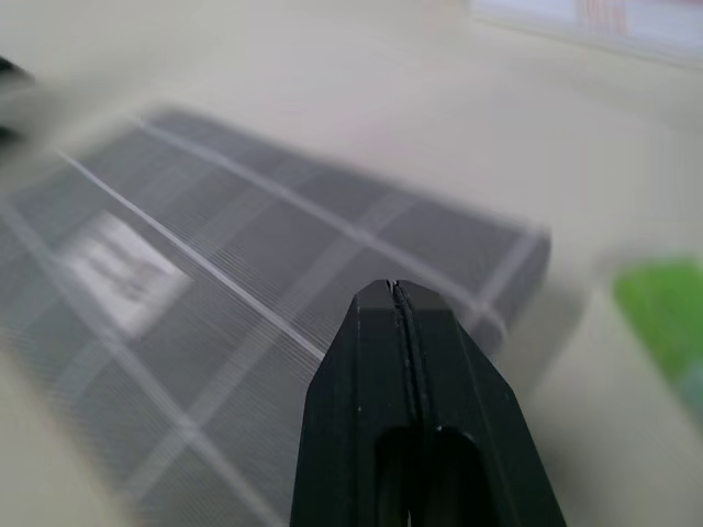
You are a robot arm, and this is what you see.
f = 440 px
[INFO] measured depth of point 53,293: 6.4 inches
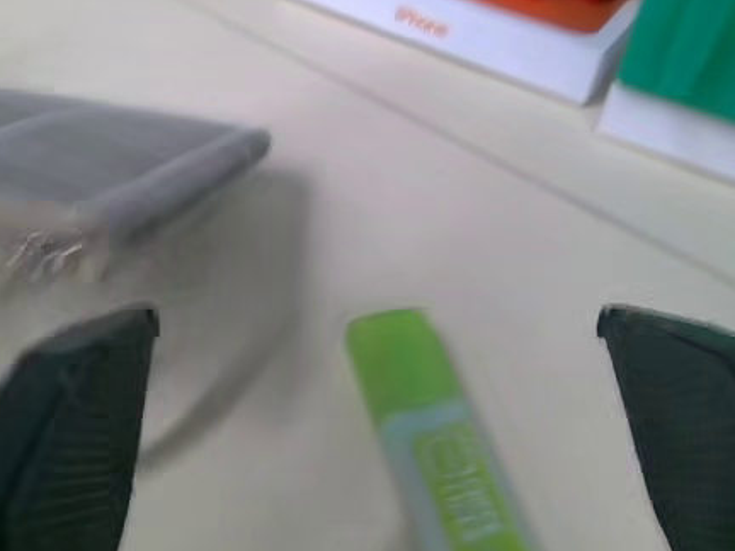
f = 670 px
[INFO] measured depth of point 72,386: 2.7 inches
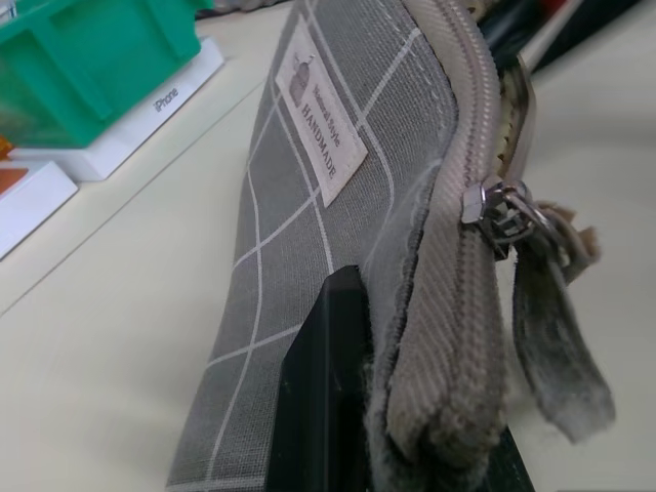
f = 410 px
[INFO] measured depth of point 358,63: 4.4 inches
